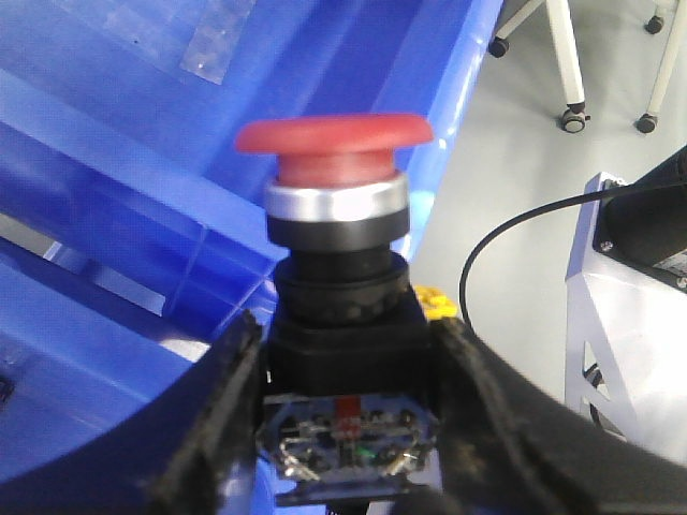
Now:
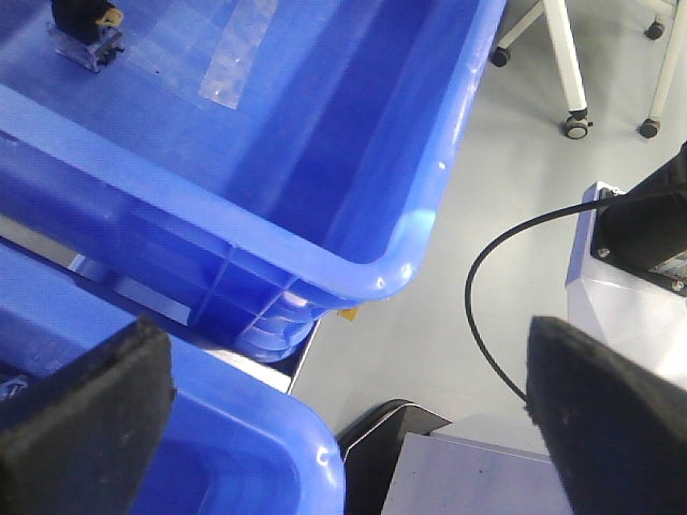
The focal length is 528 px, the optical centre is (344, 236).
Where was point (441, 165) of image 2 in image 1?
[442, 143]
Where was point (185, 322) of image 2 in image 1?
[159, 312]
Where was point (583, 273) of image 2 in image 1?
[584, 267]
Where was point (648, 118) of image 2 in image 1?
[646, 113]
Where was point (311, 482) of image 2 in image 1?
hidden
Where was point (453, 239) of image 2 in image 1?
[447, 231]
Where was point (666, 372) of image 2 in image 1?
[668, 372]
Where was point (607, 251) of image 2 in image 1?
[610, 245]
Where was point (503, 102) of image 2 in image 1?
[501, 93]
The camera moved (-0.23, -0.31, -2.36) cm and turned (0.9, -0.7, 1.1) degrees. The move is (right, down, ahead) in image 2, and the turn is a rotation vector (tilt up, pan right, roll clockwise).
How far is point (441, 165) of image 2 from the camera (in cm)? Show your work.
In image 1: (442, 143)
Lens distortion: small
Corrected for the turn = (442, 143) rotated by (-0.9, 0.7, -1.1) degrees = (447, 149)
Disparity in y = 149 − 165 = -16 px
Pixels from centre = 149 − 236 = -87 px
Depth = (focal length × move down − pixels from centre × move ahead) ÷ disparity = (528 × (-0.31) − (-87) × (-2.36)) ÷ (-16) = (-163.68 − 205.32) ÷ (-16) = -369 ÷ (-16) = 23.1 cm
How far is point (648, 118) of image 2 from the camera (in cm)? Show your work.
In image 1: (646, 113)
Lens distortion: small
Corrected for the turn = (646, 113) rotated by (-0.9, 0.7, -1.1) degrees = (651, 115)
Disparity in x = 651 − 648 = 3 px, too small to triangulate
Depth by eye ≈ 159.9 cm
